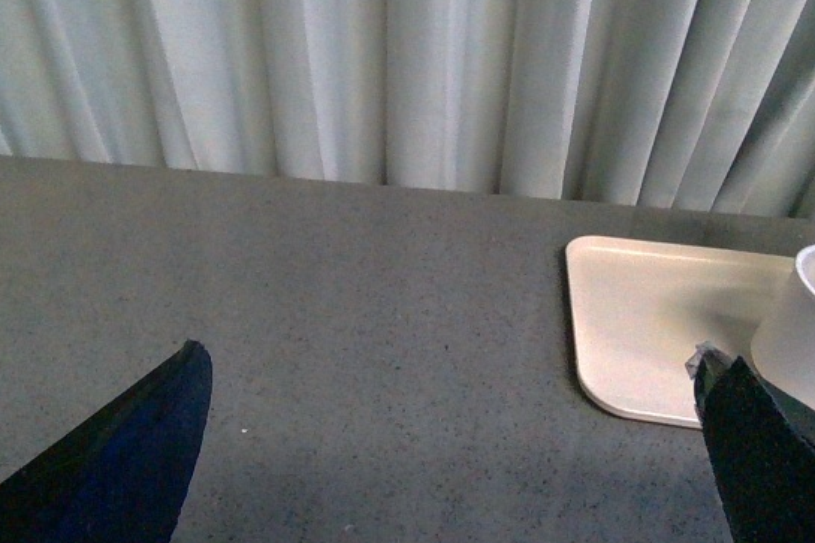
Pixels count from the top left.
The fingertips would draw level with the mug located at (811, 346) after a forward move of 20.9cm.
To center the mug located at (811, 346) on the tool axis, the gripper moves 25.2cm right and 17.3cm down.
